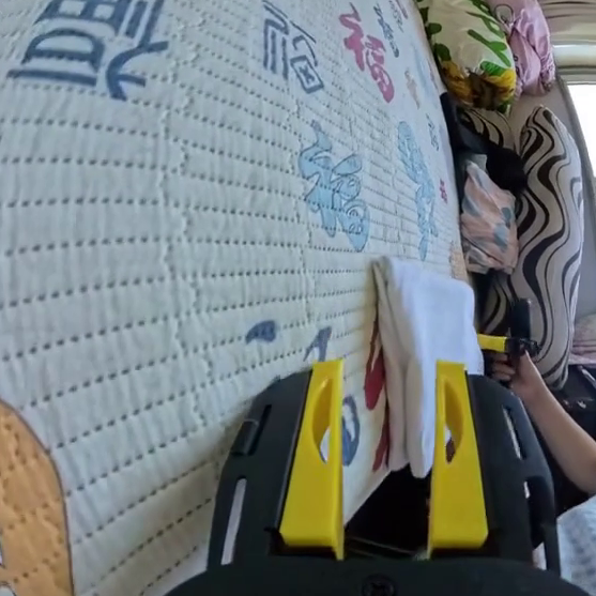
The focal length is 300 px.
**Which of pixel <375, 306> or pixel <287, 335> is the shorter distance from the camera?**
pixel <287, 335>

**Which has the larger depth value, pixel <351, 385> or pixel <174, 201>?**
pixel <351, 385>

**Guess how far pixel <342, 110> is from the lens.**
201 millimetres

